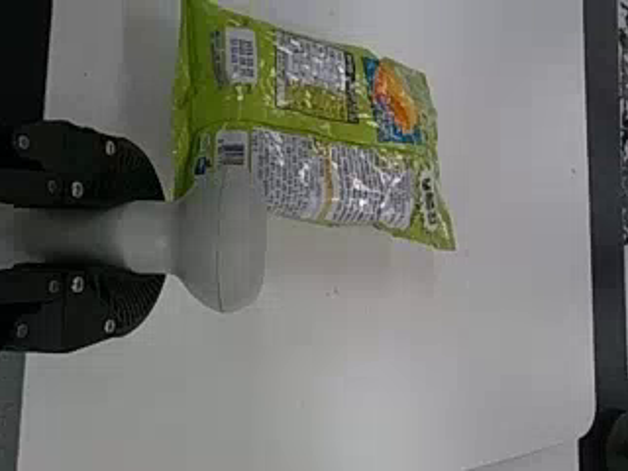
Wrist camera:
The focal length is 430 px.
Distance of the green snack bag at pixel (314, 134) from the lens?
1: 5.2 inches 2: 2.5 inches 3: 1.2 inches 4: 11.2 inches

4: 11.2 inches

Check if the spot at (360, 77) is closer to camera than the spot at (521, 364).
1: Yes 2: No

1: Yes

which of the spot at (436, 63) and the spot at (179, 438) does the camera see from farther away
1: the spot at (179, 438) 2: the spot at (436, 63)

2: the spot at (436, 63)

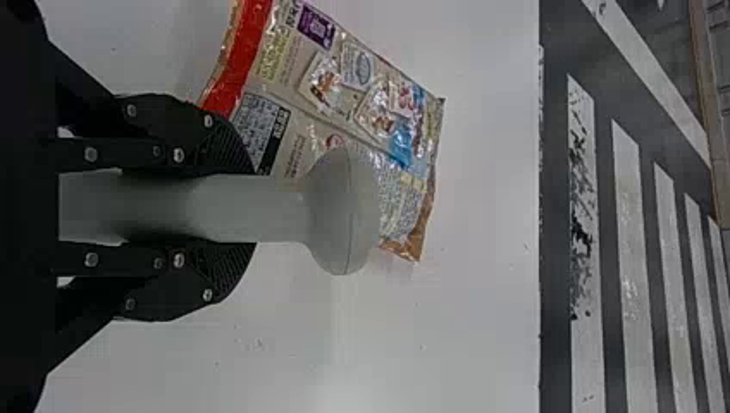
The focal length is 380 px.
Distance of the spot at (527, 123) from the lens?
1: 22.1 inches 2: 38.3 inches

1: 22.1 inches

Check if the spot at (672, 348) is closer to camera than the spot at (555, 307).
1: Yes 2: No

2: No

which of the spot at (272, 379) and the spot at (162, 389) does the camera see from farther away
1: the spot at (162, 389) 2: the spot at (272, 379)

2: the spot at (272, 379)

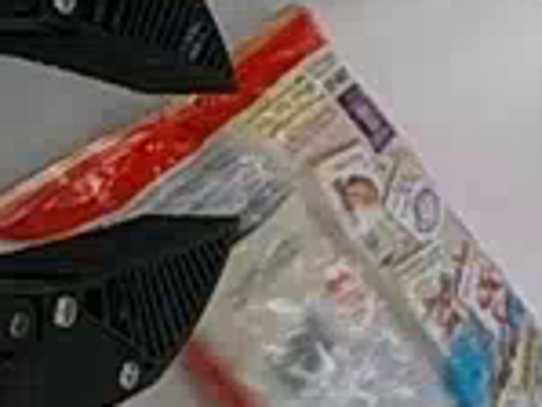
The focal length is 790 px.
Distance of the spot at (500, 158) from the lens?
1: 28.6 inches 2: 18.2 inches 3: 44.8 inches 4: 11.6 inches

2: 18.2 inches

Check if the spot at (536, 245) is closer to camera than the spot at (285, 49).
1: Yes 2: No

2: No

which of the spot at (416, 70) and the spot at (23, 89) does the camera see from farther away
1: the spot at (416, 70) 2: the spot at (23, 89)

1: the spot at (416, 70)

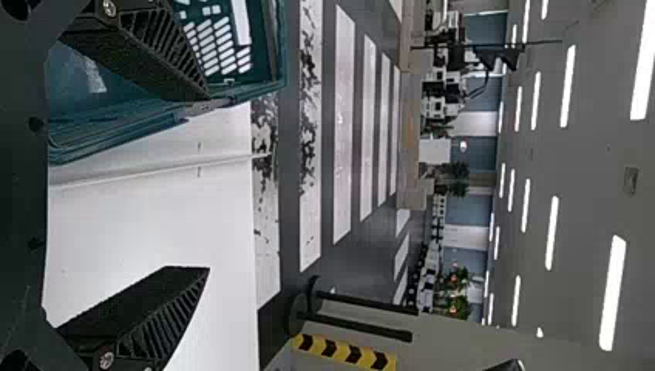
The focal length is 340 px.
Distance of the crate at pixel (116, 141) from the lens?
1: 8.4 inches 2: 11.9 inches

1: 8.4 inches

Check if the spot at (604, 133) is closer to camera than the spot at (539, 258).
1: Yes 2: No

1: Yes

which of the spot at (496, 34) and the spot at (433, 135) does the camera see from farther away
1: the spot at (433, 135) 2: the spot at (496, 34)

2: the spot at (496, 34)

